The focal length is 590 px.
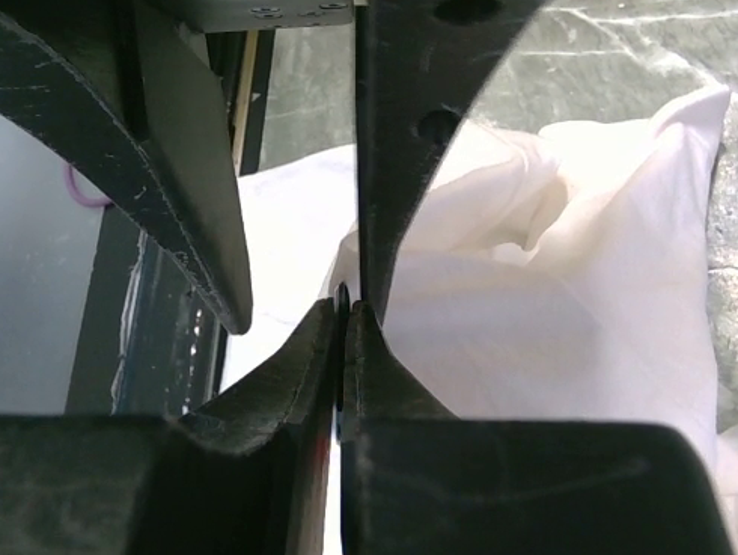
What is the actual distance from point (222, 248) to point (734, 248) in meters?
0.23

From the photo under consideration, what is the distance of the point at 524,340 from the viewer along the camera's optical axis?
0.596 ft

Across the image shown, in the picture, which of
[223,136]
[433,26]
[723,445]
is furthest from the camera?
[723,445]

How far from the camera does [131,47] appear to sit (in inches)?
3.71

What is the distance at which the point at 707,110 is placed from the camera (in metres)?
0.27

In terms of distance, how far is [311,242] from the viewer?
1.212 ft

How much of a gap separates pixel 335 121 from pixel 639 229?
0.23 metres

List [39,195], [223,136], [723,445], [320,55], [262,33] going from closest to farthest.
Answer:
[223,136] → [723,445] → [320,55] → [262,33] → [39,195]

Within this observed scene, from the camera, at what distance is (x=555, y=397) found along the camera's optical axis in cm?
17.5

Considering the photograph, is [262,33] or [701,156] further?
[262,33]

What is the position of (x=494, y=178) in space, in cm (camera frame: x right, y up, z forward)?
(5.4, 4.3, 25.3)

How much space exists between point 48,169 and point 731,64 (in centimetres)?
53.7

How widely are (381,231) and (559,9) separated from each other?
0.914 feet

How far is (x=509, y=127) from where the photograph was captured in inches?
12.97

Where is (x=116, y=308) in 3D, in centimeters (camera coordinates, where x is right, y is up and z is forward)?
(-18.6, -2.2, 43.6)

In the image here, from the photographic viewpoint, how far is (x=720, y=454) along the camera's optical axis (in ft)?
0.77

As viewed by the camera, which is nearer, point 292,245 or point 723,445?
point 723,445

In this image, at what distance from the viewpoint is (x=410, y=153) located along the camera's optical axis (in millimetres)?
103

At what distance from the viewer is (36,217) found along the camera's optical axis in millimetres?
524

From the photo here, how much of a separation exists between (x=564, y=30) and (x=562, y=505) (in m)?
0.35

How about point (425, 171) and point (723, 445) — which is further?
point (723, 445)

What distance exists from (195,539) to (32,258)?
0.55 m

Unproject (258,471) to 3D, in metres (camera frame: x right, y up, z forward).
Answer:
(-0.009, -0.015, 0.046)
